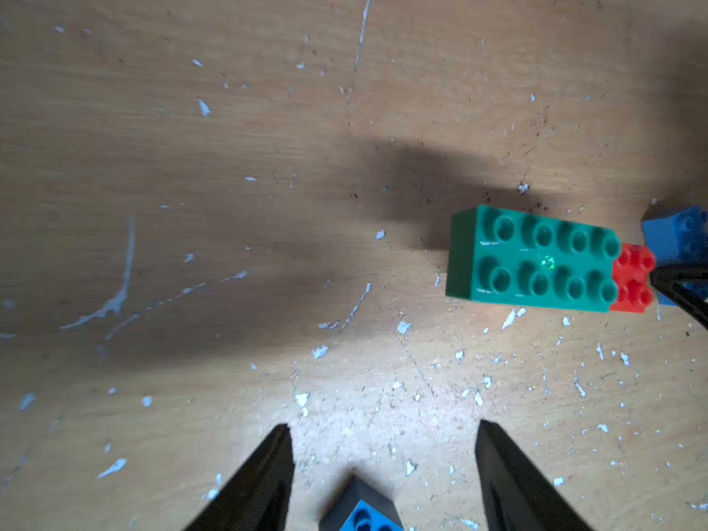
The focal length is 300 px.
What's the depth to the red-orange brick at (x=632, y=279)? No need to be exact. Say it as you would aloud.
thirteen centimetres
Quick one: how much further out is the surface at (x=83, y=483) than the partly built heart at (x=552, y=266)? No need to be exact. Say it as you would aloud.
four centimetres
Farther one, the surface at (x=563, y=216) or the surface at (x=125, y=409)?
the surface at (x=563, y=216)
How far is the surface at (x=208, y=443) from where the picture was taken? No need to be exact. Say it as you would aloud.
sixteen centimetres
From the camera, how far is the surface at (x=113, y=421)? No need to be exact. Say it as you would aloud.
fifteen centimetres
